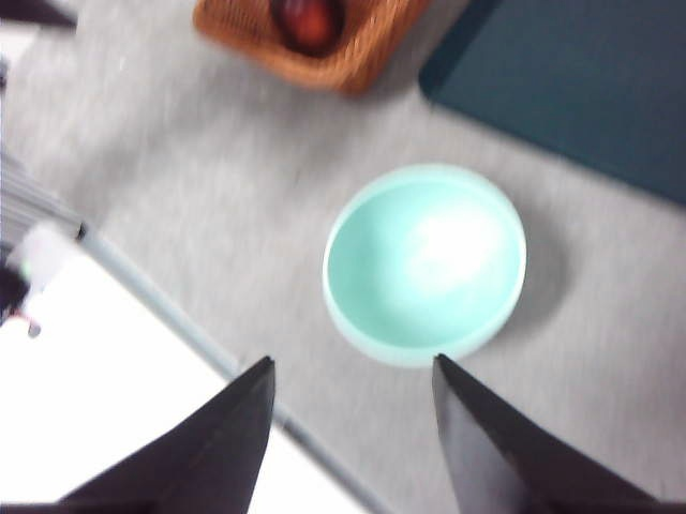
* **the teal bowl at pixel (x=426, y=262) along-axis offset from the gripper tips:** 210mm
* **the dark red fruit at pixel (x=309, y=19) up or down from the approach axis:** up
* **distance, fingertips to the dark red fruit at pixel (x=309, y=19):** 348mm
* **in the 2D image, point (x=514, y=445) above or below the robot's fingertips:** below
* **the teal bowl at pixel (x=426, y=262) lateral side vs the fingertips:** right
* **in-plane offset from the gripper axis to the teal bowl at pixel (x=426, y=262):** right: 52mm, then down: 55mm
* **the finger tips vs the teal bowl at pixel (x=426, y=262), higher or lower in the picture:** lower
